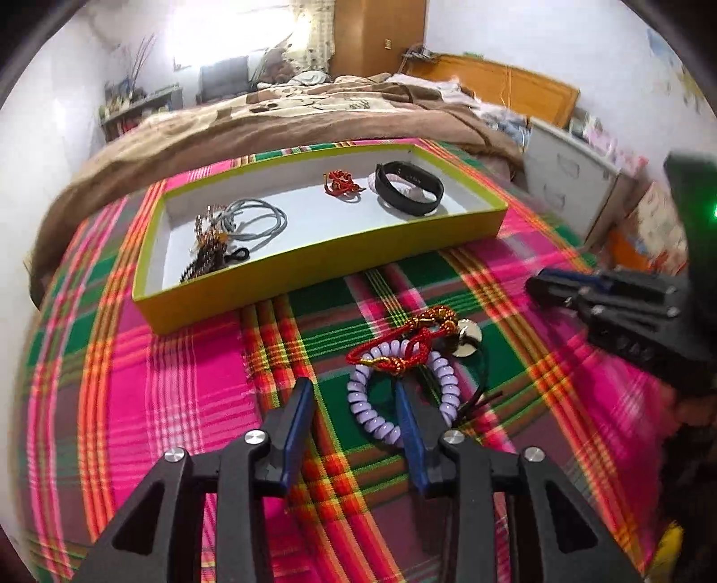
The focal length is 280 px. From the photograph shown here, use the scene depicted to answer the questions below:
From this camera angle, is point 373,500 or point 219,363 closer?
point 373,500

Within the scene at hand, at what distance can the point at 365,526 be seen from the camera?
0.090 meters

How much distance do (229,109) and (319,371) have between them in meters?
1.127

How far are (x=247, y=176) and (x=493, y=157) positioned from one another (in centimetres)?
85.3

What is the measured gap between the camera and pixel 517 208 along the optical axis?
0.262 meters

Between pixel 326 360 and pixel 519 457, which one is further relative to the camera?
pixel 326 360

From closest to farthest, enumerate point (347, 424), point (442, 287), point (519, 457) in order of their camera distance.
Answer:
point (519, 457), point (347, 424), point (442, 287)

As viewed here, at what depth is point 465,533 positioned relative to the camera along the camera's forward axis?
1.67 inches

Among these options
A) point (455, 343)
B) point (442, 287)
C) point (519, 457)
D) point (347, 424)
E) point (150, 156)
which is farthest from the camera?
point (150, 156)

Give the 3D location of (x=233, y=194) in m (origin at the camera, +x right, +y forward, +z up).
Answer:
(-0.118, 0.230, 0.115)

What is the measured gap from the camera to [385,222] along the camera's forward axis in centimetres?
21.5

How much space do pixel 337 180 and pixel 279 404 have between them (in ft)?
0.663

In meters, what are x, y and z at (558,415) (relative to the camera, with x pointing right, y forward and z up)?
(0.117, 0.120, -0.059)

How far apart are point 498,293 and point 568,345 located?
67mm

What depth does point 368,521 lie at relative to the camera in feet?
0.298

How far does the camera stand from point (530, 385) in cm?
13.2

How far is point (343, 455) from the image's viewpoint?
109mm

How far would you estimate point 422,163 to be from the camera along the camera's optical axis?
27.4 centimetres

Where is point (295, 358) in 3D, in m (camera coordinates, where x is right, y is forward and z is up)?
(-0.031, 0.138, -0.023)

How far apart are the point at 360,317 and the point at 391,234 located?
2.16 inches

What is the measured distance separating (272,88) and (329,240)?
1.479m

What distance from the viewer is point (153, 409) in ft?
0.366

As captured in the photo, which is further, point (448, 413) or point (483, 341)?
point (483, 341)
